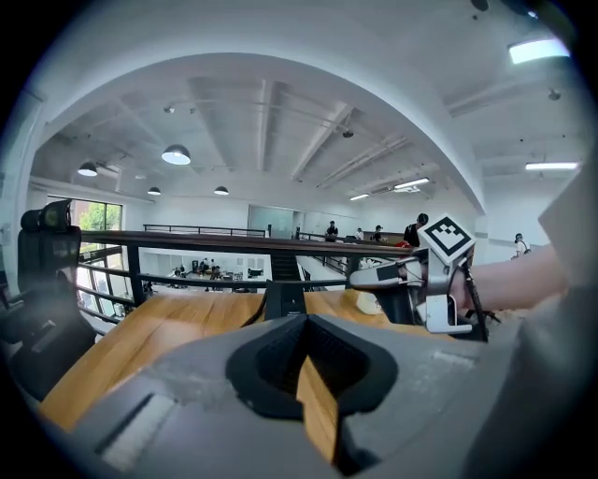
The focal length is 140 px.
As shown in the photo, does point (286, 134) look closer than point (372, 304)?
No

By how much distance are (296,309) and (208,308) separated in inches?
12.20

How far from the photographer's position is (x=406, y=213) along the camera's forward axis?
15.127ft

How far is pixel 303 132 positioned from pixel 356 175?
2.680 m

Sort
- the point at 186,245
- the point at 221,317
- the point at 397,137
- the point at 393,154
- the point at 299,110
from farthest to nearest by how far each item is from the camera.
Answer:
the point at 393,154 > the point at 397,137 > the point at 299,110 > the point at 186,245 > the point at 221,317

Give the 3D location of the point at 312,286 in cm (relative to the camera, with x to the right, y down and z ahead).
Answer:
(6.2, 24.1, 74.7)

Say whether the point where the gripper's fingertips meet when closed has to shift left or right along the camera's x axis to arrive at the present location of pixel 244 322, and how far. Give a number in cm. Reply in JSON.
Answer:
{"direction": "left", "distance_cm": 18.1}

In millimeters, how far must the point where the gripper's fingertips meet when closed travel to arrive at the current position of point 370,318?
458

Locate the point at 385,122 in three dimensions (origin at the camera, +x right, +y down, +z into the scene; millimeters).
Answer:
(1752, -2510, 2138)

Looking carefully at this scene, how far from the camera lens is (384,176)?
4361 mm

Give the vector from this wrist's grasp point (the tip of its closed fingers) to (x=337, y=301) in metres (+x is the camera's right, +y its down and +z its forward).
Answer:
(0.148, 0.199, 0.455)

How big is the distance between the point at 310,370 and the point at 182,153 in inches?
118.67

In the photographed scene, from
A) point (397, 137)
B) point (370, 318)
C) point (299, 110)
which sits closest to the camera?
point (370, 318)

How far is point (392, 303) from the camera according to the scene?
0.560 ft

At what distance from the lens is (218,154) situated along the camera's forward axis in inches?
157.75

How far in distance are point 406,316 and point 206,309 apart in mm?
546

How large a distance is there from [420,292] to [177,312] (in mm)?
609

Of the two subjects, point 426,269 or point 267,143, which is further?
point 267,143

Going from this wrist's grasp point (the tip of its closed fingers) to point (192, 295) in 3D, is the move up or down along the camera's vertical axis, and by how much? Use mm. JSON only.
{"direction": "down", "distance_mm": 160}

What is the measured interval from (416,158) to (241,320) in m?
4.843

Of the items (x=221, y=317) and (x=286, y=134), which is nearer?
(x=221, y=317)

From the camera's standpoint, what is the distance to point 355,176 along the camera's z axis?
4949mm

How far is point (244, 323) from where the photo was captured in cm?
37.6

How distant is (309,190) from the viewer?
231.39 inches

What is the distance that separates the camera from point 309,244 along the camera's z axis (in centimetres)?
73.0

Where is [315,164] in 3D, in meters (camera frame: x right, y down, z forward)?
(0.514, -2.841, 4.706)

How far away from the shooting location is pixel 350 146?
335.0 centimetres
